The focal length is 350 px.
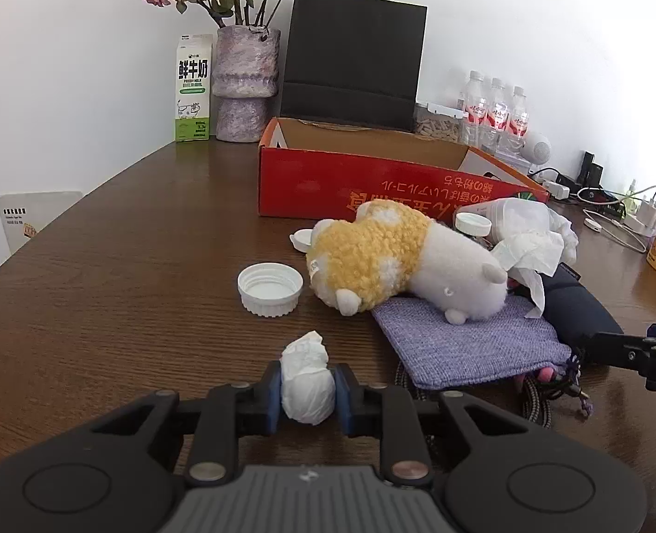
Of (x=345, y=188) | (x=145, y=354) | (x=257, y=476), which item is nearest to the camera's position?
(x=257, y=476)

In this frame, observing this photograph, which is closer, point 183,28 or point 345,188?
point 345,188

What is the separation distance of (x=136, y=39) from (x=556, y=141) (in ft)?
3.58

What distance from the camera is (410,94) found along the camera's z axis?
1.961ft

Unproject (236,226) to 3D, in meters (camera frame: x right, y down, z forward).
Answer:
(-0.086, -0.038, 0.317)

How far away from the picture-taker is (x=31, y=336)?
161 millimetres

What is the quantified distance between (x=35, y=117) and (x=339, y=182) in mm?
975

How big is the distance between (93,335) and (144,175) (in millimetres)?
338

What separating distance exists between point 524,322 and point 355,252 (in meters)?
0.14

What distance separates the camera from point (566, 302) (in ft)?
0.73

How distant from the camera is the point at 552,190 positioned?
659 mm

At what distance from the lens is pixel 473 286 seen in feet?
0.67

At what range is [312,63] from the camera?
1.889 ft

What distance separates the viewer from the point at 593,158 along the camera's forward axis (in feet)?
2.41

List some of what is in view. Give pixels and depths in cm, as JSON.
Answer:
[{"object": "desk", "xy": [128, 299], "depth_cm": 21.0}, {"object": "plush toy", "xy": [405, 267], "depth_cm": 21.7}, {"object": "red cardboard box", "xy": [358, 187], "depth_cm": 32.8}, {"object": "white screw cap", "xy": [269, 288], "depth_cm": 21.2}, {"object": "crumpled white tissue wad", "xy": [305, 381], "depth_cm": 12.9}, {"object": "purple cloth pouch", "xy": [465, 341], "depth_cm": 18.0}]

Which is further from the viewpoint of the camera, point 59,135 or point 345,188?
point 59,135

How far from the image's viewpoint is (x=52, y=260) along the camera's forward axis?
0.774ft

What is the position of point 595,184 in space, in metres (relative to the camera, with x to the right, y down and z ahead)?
(0.750, -0.241, 0.733)
